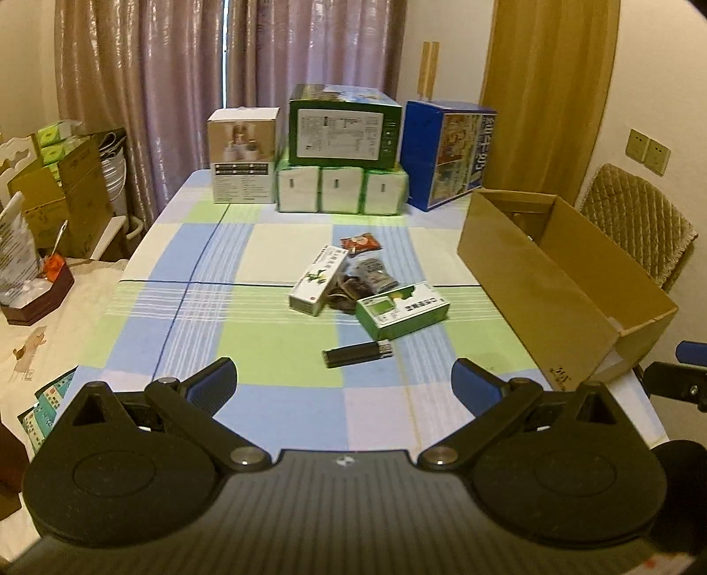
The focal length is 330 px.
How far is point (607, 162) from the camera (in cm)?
78.0
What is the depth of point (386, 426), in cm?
31.2
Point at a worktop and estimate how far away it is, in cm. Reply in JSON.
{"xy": [274, 340], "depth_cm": 39.3}
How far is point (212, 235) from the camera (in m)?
0.558
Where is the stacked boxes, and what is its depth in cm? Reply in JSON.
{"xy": [345, 150], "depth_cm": 57.2}
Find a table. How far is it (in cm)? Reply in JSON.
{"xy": [185, 309], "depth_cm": 41.6}
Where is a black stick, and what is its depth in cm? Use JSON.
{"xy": [357, 354], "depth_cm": 37.5}
